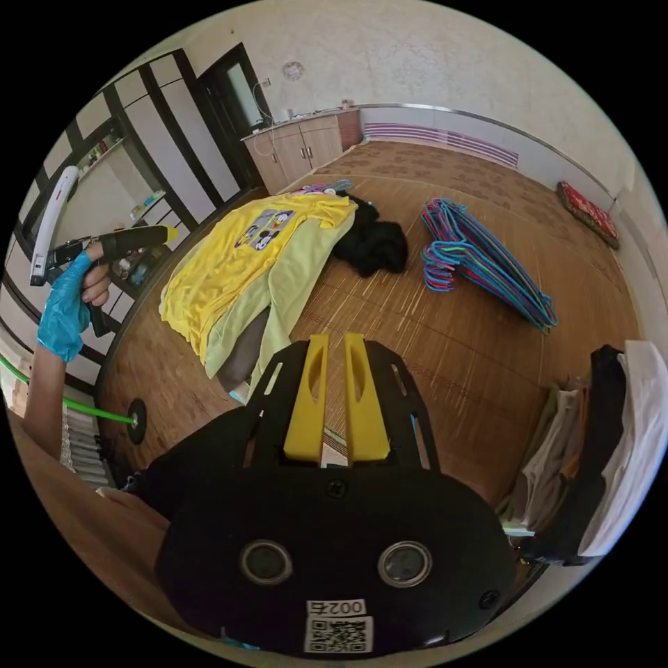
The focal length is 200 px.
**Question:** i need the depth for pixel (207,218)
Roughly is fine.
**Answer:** 220 centimeters

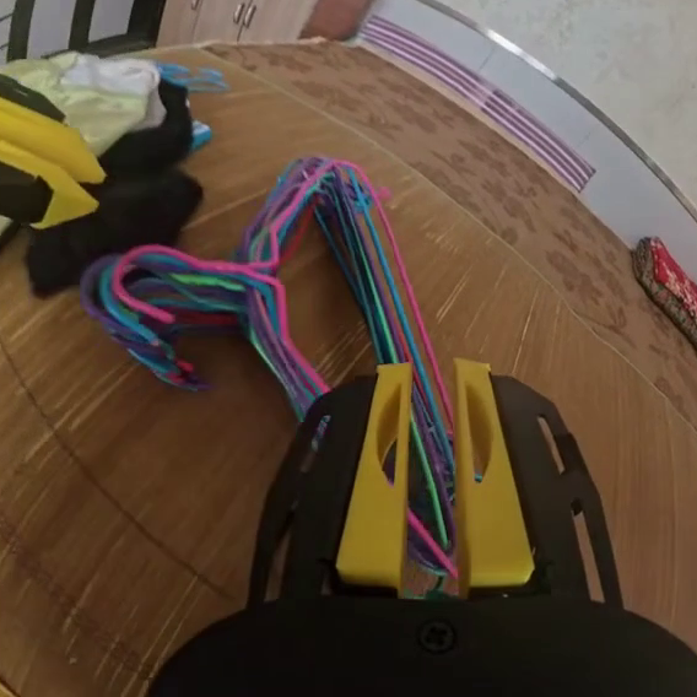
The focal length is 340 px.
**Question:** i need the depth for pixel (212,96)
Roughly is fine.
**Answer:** 63 centimeters

